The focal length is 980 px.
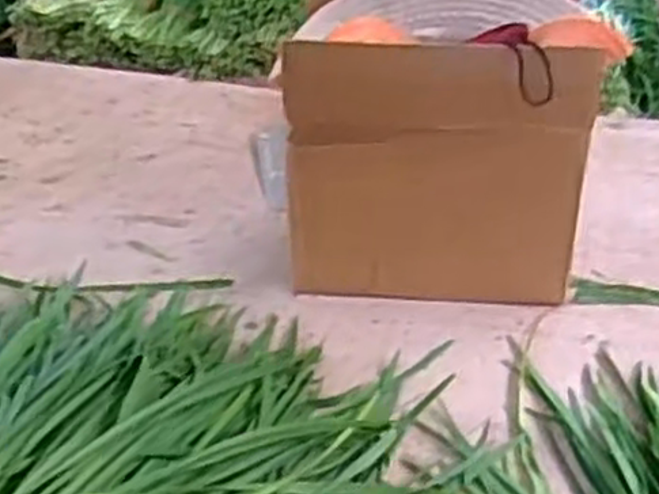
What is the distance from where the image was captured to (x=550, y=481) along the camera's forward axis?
62.3 centimetres

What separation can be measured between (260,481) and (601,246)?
0.424 m

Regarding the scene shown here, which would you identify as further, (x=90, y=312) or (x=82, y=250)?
(x=82, y=250)

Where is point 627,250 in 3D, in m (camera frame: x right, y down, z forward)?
(0.264, 0.003, 0.857)

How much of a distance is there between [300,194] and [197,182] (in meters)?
0.241

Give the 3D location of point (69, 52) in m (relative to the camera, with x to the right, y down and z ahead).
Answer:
(-0.461, -0.347, 1.774)

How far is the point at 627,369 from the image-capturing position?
71.8 centimetres

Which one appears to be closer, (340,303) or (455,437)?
(455,437)

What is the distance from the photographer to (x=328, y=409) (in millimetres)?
685

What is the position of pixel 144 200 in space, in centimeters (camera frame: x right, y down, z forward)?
(-17.5, -4.5, 94.5)

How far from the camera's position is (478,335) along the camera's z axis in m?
0.759

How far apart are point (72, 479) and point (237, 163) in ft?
1.720

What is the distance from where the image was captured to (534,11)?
0.795 metres

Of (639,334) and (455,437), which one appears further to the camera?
(639,334)

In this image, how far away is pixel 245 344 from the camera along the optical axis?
750 millimetres

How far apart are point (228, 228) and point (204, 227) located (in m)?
0.024

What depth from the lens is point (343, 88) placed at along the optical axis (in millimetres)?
716

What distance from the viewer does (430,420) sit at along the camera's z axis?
2.188ft

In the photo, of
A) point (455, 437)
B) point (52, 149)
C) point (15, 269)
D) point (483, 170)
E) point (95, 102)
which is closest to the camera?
point (455, 437)

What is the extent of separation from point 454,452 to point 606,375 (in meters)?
0.144

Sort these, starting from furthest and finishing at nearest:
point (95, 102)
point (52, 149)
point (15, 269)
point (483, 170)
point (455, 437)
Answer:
point (95, 102)
point (52, 149)
point (15, 269)
point (483, 170)
point (455, 437)

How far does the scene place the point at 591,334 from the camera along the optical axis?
2.488 feet

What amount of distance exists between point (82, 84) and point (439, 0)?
557 mm
